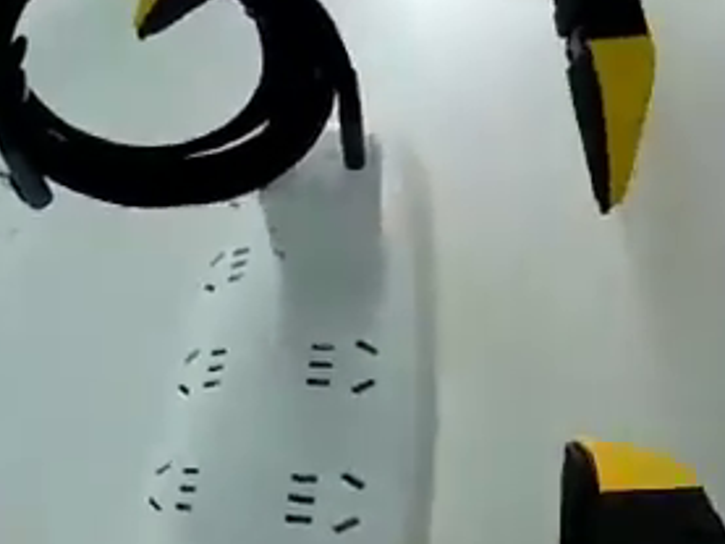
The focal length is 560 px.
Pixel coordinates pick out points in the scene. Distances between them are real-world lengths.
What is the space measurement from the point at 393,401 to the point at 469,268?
2.81 inches

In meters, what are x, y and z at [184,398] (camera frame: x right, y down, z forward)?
(-0.062, 0.047, 0.188)

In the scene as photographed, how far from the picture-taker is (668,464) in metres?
0.092

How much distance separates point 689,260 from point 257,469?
0.560 ft

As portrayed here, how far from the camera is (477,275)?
216 mm

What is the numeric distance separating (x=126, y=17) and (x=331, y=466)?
572mm

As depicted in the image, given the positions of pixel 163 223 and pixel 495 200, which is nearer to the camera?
pixel 495 200

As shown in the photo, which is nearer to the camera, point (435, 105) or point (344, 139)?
point (344, 139)

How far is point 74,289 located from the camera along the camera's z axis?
28.3 centimetres

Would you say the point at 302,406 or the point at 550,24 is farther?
the point at 550,24

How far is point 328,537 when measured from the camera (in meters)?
0.147

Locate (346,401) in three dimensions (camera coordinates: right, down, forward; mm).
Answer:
(-4, 40, 171)

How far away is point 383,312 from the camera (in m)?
0.189

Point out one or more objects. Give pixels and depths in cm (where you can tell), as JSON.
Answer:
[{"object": "black coiled cable", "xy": [153, 53]}, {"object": "white power strip", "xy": [297, 432], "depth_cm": 16.5}]

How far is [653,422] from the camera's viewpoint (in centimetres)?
16.2

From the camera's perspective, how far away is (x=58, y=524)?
0.197 m

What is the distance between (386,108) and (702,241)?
178 mm

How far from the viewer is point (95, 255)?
0.294 meters
